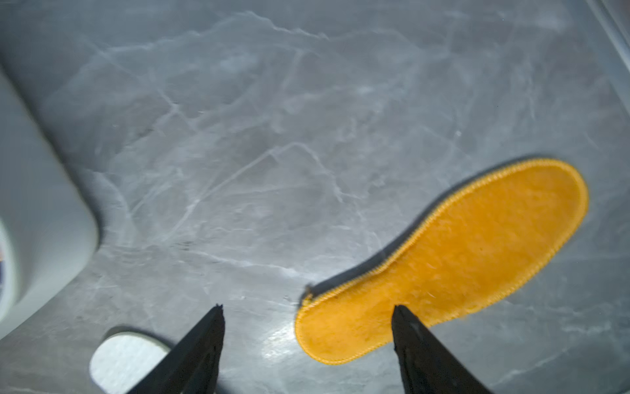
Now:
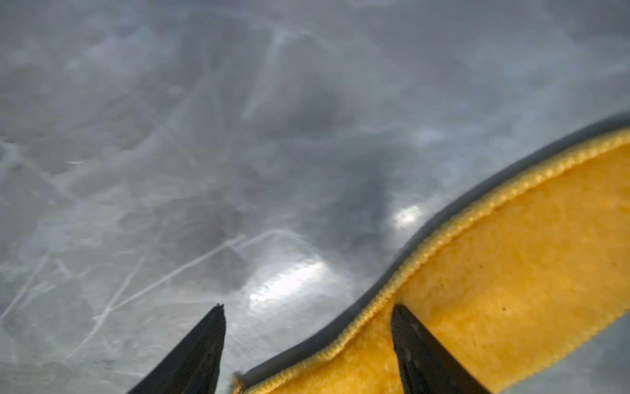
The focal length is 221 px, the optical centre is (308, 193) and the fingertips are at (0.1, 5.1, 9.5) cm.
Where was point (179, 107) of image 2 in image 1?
[254, 84]
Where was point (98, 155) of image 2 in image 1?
[214, 107]
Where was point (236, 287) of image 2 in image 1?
[271, 180]
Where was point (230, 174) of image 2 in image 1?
[274, 113]
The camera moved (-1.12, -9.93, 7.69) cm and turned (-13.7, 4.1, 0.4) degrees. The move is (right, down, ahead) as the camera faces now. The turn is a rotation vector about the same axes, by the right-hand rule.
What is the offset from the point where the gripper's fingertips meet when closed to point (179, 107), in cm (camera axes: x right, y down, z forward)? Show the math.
Match in image 1: (254, 84)
Lens distortion: small, but non-square pixels can throw off triangulation
Depth by eye ≈ 8.2 cm
Right of the camera ≈ -4.8 cm
Down from the camera ≈ -3.0 cm
Offset = (right, down, depth) - fingertips = (-4.8, -3.0, 8.2) - (0.1, 5.1, 9.5) = (-4.9, -8.1, -1.3) cm
Between the fingers? no
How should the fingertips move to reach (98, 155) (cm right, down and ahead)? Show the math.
Match in image 1: (214, 107)
Lens distortion: small, but non-square pixels can throw off triangulation
Depth by eye ≈ 8.9 cm
Right of the camera = (x - centre x) · depth / focal length = (98 - 308) · 8.9 / 221 = -8.5 cm
Down from the camera = (y - centre y) · depth / focal length = (155 - 193) · 8.9 / 221 = -1.5 cm
Offset = (right, down, depth) - fingertips = (-8.5, -1.5, 8.9) - (0.1, 5.1, 9.5) = (-8.6, -6.6, -0.6) cm
Between the fingers? no
